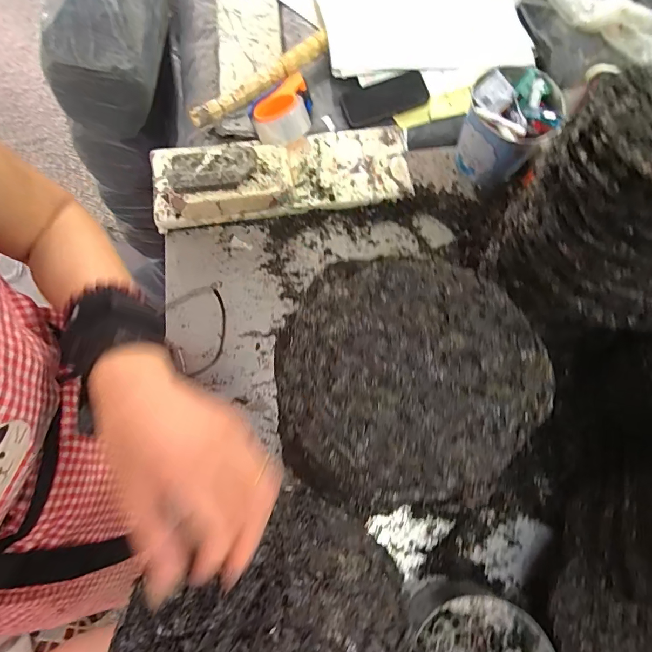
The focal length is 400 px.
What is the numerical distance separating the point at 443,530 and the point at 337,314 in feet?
1.382

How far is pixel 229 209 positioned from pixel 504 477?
24.52 inches

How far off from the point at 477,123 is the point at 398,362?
531 millimetres

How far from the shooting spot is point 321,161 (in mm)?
757

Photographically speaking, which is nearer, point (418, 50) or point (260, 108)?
point (260, 108)

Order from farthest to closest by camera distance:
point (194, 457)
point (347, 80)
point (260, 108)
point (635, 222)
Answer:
point (347, 80) > point (260, 108) > point (635, 222) > point (194, 457)

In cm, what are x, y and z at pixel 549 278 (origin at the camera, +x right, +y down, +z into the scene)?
(24.1, -5.1, 43.5)

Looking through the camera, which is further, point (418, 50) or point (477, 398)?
point (418, 50)

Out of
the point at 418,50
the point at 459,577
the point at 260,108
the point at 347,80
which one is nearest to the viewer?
the point at 459,577

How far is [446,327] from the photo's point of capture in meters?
0.352

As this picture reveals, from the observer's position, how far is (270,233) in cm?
74.3

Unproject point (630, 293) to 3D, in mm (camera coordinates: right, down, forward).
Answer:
(294, -31, 388)

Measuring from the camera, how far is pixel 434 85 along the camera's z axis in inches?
33.10

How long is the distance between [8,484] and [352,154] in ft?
2.324

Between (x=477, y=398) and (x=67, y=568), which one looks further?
(x=67, y=568)

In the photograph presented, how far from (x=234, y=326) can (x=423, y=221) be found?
0.397 m

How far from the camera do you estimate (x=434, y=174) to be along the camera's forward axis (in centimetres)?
80.4

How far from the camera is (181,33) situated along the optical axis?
3.062 ft

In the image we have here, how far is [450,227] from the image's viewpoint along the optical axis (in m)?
0.744

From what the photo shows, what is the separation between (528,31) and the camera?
88.8 centimetres

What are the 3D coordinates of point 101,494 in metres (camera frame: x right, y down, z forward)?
(-0.231, 0.174, 0.415)

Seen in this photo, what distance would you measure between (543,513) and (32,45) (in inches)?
104.54

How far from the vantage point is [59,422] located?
0.378 meters
